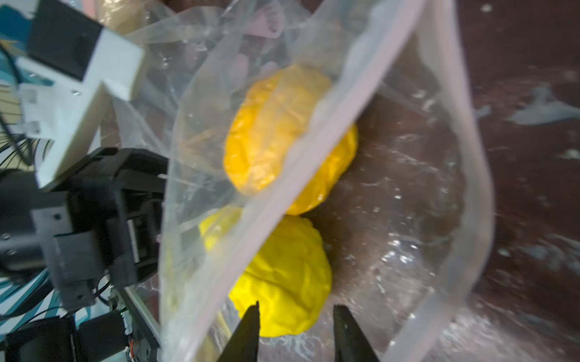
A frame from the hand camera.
Which is nearer to us in this shot, point (43, 167) or point (450, 340)?
(A) point (43, 167)
(B) point (450, 340)

B

Give the depth of the yellow pear at (284, 278) relative to the camera.
(A) 0.046 metres
(B) 0.125 metres
(C) 0.076 metres

B

Which is closer: point (388, 259), point (486, 268)?
(A) point (486, 268)
(B) point (388, 259)

A

Tell me which of point (445, 206) and point (145, 216) is more distant from the lens.
(A) point (445, 206)
(B) point (145, 216)

B

Range to point (506, 97)?
(A) 0.097 metres
(B) 0.144 metres
(C) 0.065 metres

A

Please determine how far apart point (388, 259) and the yellow pear at (284, 278) are.
(A) 0.059 metres
(B) 0.169 metres
(C) 0.286 metres
(D) 0.099 metres

A

How far are point (43, 167) and point (486, 268) from each other?
(A) 0.230 metres
(B) 0.162 metres
(C) 0.326 metres

A

